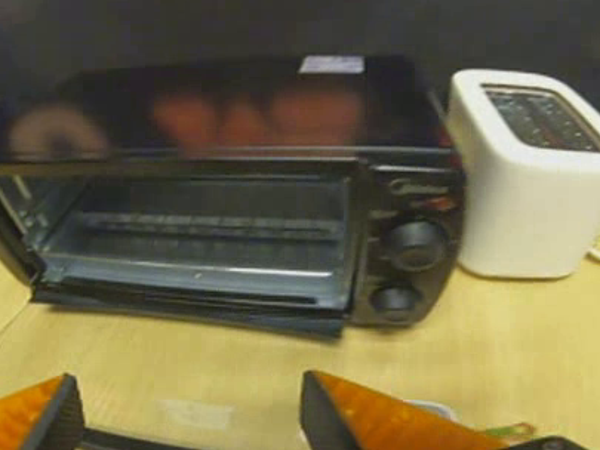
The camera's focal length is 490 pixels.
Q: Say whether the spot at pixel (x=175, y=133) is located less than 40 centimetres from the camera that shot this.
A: yes
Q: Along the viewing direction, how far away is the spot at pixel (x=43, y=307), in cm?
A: 43.4
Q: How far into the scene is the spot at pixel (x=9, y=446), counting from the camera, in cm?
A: 8.8
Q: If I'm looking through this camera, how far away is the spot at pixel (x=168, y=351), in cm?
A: 38.9
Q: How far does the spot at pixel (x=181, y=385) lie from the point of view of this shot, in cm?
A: 36.1
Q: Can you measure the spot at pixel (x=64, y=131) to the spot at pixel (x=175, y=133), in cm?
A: 10.0
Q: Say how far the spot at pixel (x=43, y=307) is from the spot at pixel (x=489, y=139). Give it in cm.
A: 44.5
